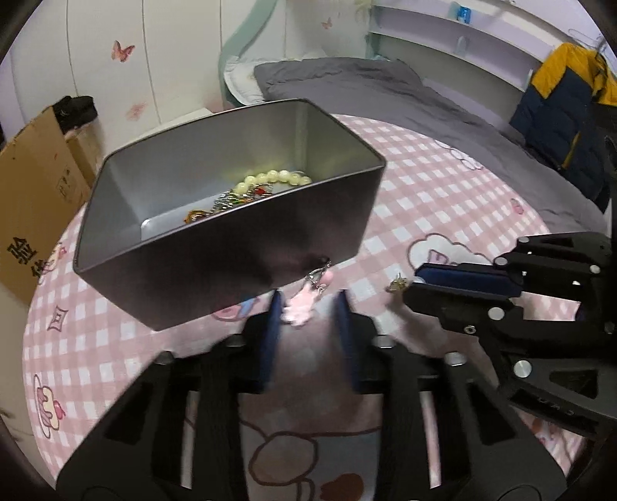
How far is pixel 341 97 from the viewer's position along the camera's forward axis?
2.752 feet

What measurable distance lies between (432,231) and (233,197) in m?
0.15

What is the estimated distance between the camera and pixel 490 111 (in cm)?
95.5

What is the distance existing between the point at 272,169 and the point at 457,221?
156 mm

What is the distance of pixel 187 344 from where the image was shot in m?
0.11

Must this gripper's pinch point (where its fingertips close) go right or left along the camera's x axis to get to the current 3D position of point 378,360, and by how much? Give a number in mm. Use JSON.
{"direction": "right", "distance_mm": 23}

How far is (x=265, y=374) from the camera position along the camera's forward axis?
6.9cm

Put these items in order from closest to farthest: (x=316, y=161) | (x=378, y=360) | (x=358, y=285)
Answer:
(x=378, y=360) < (x=358, y=285) < (x=316, y=161)

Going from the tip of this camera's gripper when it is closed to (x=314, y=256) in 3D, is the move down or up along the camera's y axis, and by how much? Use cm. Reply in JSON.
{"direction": "up", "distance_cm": 2.5}

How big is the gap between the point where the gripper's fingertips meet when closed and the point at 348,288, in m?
0.02

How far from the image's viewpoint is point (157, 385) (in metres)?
0.05

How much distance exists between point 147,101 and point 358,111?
1.02 metres

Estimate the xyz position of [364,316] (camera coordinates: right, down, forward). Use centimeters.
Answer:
(2.3, 3.4, 9.5)

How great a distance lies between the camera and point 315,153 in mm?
161

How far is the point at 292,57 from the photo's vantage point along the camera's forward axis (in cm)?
115.3

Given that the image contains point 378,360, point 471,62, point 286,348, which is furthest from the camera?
point 471,62

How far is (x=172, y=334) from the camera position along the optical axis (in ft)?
0.35

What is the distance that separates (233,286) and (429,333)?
0.11 m

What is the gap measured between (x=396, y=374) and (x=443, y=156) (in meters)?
0.26

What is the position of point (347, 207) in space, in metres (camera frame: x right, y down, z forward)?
(0.016, -0.013, 0.104)

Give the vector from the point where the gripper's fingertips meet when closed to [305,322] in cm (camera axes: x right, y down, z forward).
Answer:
(-0.2, 0.9, -1.2)

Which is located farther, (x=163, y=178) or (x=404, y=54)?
(x=404, y=54)

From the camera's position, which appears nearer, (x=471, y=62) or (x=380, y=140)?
(x=380, y=140)

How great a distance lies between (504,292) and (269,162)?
174 millimetres

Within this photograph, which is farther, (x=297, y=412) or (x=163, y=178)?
(x=163, y=178)

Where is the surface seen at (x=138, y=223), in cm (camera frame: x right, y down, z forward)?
(-12.8, -1.1, 14.3)

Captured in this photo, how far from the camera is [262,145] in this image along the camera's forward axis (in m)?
0.16
